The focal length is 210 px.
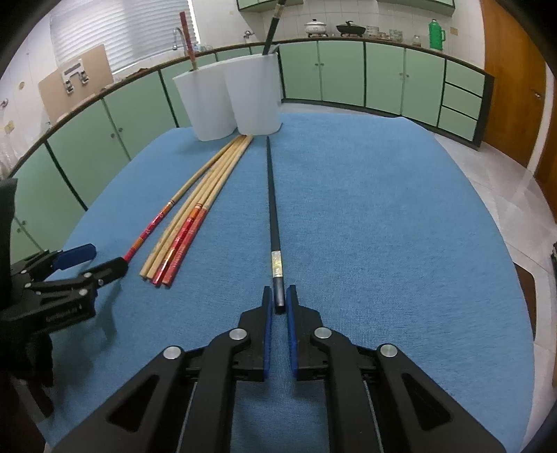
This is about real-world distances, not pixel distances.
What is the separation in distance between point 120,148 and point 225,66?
129.8 cm

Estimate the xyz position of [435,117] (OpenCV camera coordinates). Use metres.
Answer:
(1.397, -1.067, 1.291)

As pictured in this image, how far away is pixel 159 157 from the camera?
0.309 metres

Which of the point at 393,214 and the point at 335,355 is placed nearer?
the point at 335,355

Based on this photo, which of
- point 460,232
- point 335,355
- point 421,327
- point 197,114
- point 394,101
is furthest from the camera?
point 394,101

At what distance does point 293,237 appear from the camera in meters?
0.157

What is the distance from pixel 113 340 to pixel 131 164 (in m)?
0.347

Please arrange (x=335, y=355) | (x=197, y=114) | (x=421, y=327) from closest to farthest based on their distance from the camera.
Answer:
(x=335, y=355) → (x=421, y=327) → (x=197, y=114)

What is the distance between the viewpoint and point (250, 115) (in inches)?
10.44

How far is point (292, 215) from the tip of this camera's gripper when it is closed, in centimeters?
7.0

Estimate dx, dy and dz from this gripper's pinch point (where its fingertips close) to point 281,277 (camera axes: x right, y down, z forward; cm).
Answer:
(0.1, -1.1, 0.3)

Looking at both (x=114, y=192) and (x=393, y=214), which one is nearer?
(x=393, y=214)

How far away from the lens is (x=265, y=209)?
0.181 metres

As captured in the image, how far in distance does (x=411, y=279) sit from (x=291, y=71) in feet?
8.118

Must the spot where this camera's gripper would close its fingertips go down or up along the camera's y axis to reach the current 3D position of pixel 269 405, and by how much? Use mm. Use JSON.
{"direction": "down", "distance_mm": 50}

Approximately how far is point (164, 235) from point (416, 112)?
2144 mm

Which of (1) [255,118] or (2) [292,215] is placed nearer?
(2) [292,215]

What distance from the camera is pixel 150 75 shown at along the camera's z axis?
91.2cm

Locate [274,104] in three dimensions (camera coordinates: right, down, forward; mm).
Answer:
(-5, -184, 257)

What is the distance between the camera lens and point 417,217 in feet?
0.500

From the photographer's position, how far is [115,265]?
0.141 metres

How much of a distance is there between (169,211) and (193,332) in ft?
0.445

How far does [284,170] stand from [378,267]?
0.138m

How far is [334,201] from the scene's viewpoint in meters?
0.176

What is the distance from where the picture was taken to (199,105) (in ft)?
0.830

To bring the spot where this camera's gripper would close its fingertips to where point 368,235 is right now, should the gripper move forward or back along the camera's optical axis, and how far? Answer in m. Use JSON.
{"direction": "forward", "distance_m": 0.020}

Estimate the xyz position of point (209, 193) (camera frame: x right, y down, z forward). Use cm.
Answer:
(-6.9, -4.3, 20.3)
